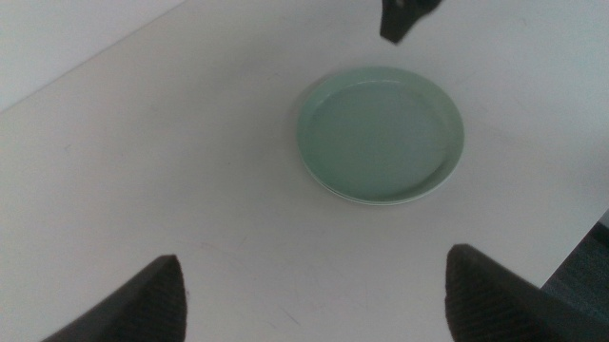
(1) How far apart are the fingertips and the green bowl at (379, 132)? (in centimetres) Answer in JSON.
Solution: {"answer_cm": 42.4}
